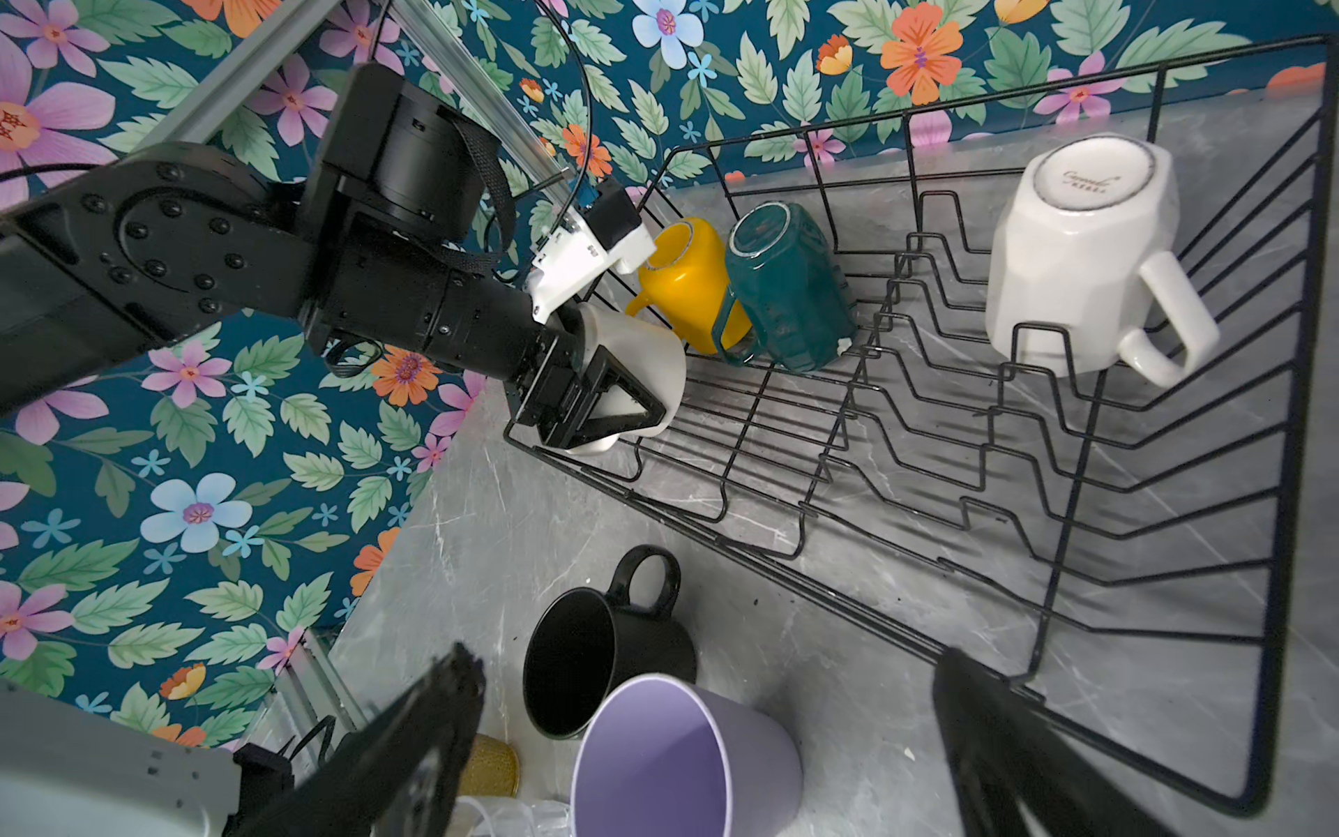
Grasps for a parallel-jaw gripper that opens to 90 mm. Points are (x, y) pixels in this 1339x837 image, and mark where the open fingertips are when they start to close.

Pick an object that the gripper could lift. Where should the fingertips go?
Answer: [[718, 286], [832, 236]]

